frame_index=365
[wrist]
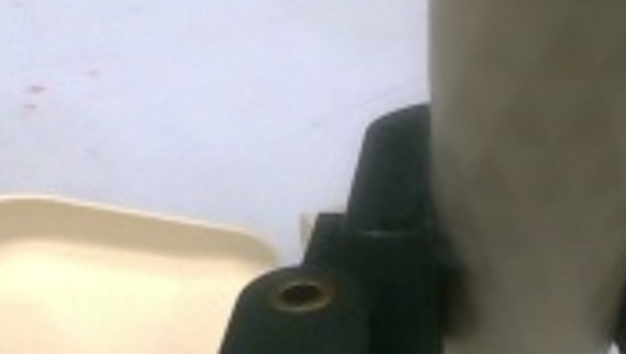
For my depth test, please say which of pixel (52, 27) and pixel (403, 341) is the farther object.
Pixel (52, 27).
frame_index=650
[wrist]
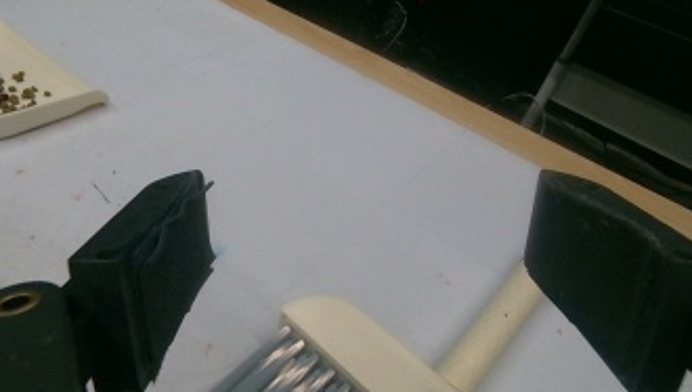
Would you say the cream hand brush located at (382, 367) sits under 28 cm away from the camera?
Yes.
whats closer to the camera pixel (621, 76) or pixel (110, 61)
Pixel (110, 61).
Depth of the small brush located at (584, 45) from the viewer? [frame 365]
Around 6.1 cm.
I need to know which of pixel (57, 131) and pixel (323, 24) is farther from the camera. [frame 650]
Pixel (323, 24).
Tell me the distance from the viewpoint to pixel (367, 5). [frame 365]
Around 43.1 cm.
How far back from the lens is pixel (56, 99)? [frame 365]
Around 33.9 cm.
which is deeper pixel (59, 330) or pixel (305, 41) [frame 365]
Pixel (305, 41).
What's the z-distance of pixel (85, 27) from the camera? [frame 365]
Around 38.5 cm.
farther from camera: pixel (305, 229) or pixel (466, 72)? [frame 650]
Pixel (466, 72).
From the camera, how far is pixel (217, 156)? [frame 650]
Around 33.0 cm.
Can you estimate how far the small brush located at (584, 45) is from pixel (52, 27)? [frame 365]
Around 35.4 cm.
